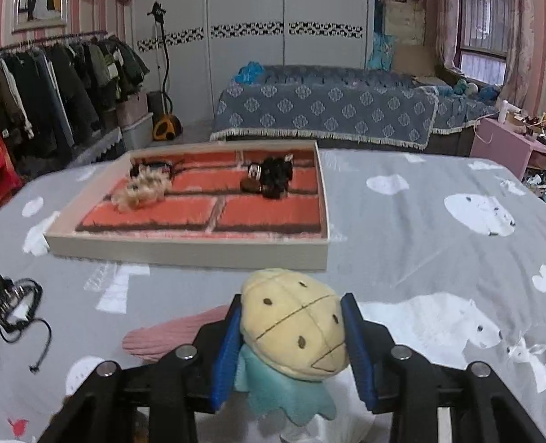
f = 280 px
Operator: What is the distance between the camera and the plush pineapple hair clip near (296, 328)?
Robot: 10.1 cm
Operator: How far into the scene is the spot at (148, 198), counting from the camera?
Robot: 34.6 cm
Operator: What's the distance from my viewpoint to the pink dresser near (511, 144)?
Robot: 112.7 cm
Operator: The spot at (157, 161) is how far from the camera?
Robot: 41.7 cm
